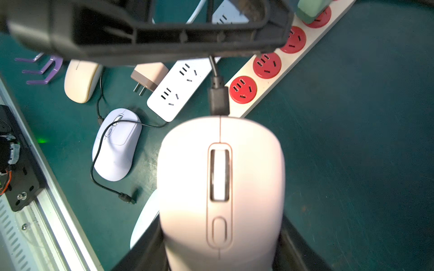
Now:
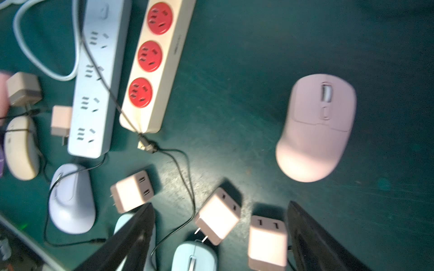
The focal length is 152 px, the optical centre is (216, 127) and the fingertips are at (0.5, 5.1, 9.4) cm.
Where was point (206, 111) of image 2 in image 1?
[286, 135]
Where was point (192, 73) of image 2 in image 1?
[288, 98]
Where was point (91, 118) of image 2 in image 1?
[182, 85]
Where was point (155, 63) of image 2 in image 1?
[270, 73]
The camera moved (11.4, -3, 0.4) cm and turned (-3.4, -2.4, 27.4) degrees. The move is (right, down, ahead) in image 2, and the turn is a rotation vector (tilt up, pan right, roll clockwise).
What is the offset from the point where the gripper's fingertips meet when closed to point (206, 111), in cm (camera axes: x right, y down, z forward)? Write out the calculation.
Match in image 1: (286, 135)
Lens distortion: small
Corrected for the turn = (286, 135) rotated by (3.4, 2.4, -27.4) degrees = (288, 91)
Disparity in x = 288 - 206 = 82 px
Pixels from centre = 288 - 216 = 72 px
Depth = (focal length * move right - pixels from centre * move ahead) / disparity = (152 * 11.4 - 72 * 0.4) / 82 = (1732.8 - 28.8) / 82 = 1704 / 82 = 20.8 cm
Right of the camera: about -1.5 cm
Down from the camera: about -2.1 cm
From the fingertips = (right, down, depth) - fingertips = (-1.5, -2.1, 20.8) - (0.5, 5.1, 9.4) = (-2.0, -7.2, 11.4) cm
If I closed now, would that point be between the fingertips? no
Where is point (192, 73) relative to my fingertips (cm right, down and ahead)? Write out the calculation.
Match in image 1: (288, 98)
Lens distortion: small
Corrected for the turn = (288, 98) rotated by (3.4, 2.4, -27.4) degrees = (273, 55)
Disparity in x = 273 - 192 = 81 px
Pixels from centre = 273 - 216 = 57 px
Depth = (focal length * move right - pixels from centre * move ahead) / disparity = (152 * 11.4 - 57 * 0.4) / 81 = (1732.8 - 22.8) / 81 = 1710 / 81 = 21.1 cm
Right of the camera: about -3.4 cm
Down from the camera: about -7.0 cm
From the fingertips = (right, down, depth) - fingertips = (-3.4, -7.0, 21.1) - (0.5, 5.1, 9.4) = (-3.9, -12.1, 11.7) cm
If I closed now, would that point be between the fingertips? no
